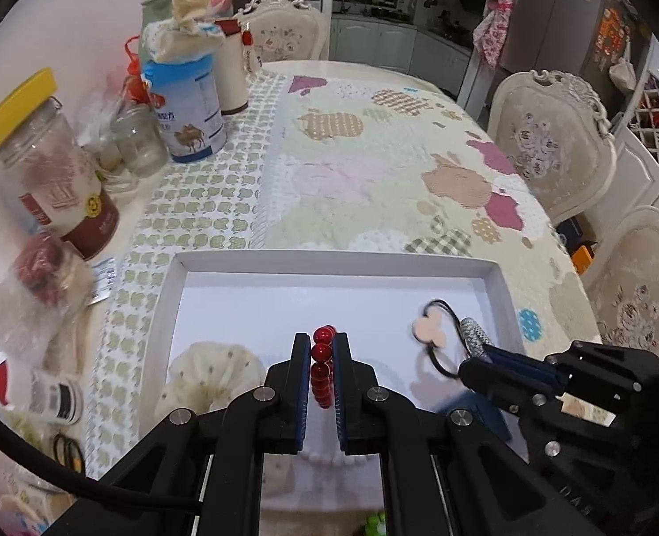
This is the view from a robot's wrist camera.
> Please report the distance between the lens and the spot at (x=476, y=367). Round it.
roughly 12 cm
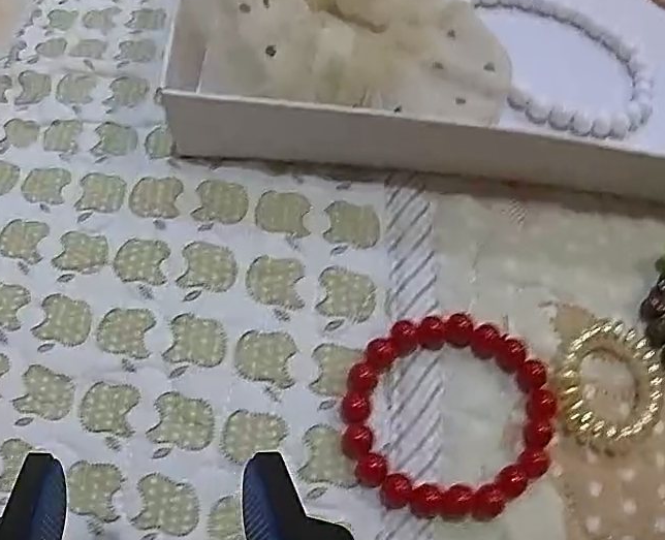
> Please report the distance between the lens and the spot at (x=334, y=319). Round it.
roughly 20 cm
